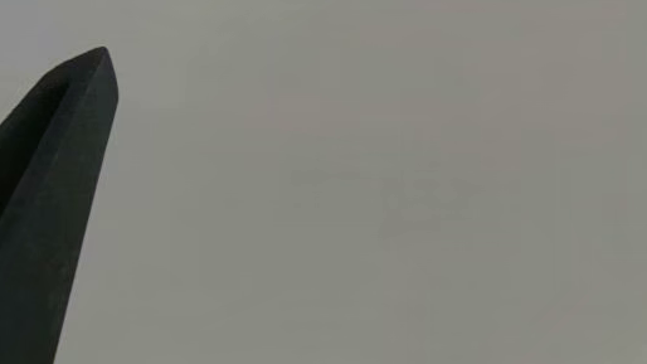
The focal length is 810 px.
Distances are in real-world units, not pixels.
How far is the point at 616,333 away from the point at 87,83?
0.505 ft

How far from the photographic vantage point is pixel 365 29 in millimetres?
288

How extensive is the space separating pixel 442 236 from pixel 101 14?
14.5cm

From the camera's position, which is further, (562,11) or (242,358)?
(562,11)

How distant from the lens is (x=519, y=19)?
297 millimetres

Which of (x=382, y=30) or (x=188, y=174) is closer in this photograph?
(x=188, y=174)

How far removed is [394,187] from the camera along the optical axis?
237mm

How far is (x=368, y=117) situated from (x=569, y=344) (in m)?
0.09

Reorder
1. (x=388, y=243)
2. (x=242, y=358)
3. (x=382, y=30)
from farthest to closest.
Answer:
1. (x=382, y=30)
2. (x=388, y=243)
3. (x=242, y=358)

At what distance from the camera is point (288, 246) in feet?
0.73

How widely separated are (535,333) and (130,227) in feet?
0.36

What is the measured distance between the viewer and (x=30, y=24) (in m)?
0.28

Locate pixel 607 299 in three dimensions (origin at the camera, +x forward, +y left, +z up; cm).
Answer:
(21.5, -7.6, -3.1)

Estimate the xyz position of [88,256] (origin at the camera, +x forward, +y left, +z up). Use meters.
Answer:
(0.217, 0.060, -0.019)

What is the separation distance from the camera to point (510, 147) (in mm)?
250

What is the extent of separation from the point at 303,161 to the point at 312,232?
26 mm

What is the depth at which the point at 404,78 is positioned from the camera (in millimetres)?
270

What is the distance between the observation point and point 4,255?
0.08 meters

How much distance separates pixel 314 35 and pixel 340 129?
4.7cm

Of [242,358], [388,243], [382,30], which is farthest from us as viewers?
[382,30]

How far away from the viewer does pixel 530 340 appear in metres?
0.21

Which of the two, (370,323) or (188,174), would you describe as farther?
(188,174)

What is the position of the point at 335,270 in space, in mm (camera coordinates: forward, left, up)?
(217, -3, -23)
